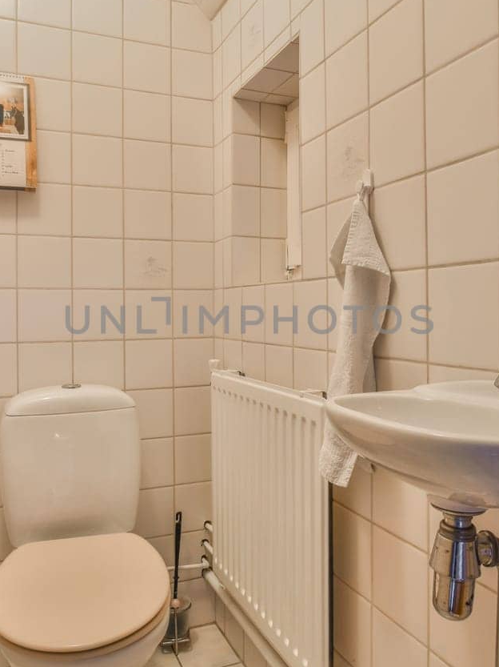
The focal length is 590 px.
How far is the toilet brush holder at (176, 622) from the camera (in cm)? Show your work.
Edges: (187, 599), (174, 652)
Real size ~ 16.7 cm
Apparent size = sqrt((187 - 174)**2 + (652 - 599)**2) = 55 px
Distance = focal length * real size / apparent size = 590 * 16.7 / 55 = 179.1 cm
